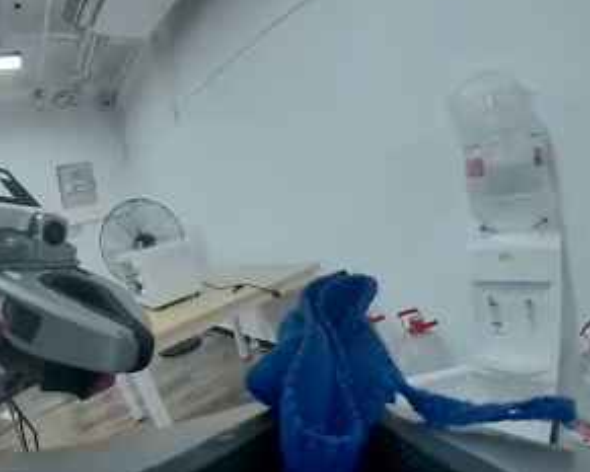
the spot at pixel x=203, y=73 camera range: 2.35 meters.
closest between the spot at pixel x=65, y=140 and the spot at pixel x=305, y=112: The spot at pixel x=305, y=112.
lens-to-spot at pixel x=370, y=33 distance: 1.28 meters.
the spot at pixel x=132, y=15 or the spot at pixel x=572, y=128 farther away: The spot at pixel x=132, y=15.
